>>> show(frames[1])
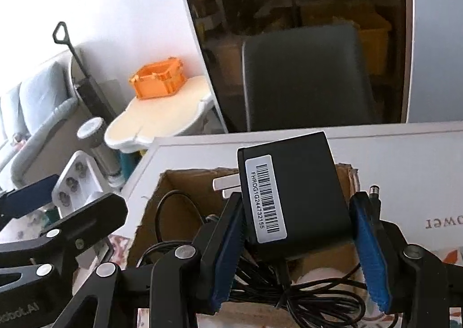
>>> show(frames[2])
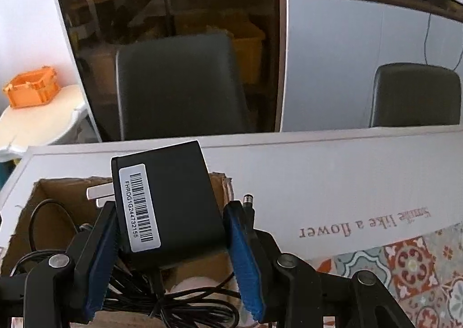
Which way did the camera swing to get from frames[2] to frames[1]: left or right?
left
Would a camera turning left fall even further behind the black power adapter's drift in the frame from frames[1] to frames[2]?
no
